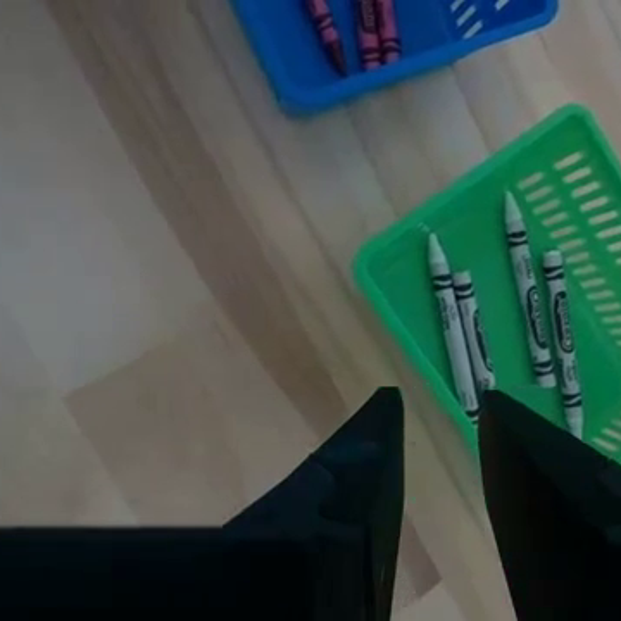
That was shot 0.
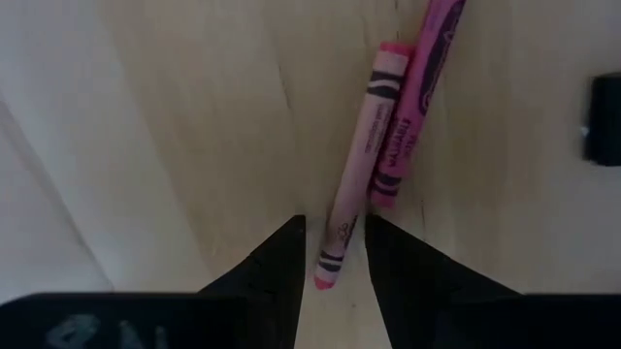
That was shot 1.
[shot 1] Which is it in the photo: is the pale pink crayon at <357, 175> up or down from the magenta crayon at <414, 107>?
Down
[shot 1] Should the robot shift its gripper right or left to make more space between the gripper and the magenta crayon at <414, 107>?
Left
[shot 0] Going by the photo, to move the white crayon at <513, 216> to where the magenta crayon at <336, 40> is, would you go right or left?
Left
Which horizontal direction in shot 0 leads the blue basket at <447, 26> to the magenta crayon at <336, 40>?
Left
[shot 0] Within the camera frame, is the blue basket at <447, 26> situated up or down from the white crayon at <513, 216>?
Up
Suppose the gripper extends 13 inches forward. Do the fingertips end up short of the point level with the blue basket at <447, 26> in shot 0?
Nope
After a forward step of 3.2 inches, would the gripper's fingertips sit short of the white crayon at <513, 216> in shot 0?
Yep
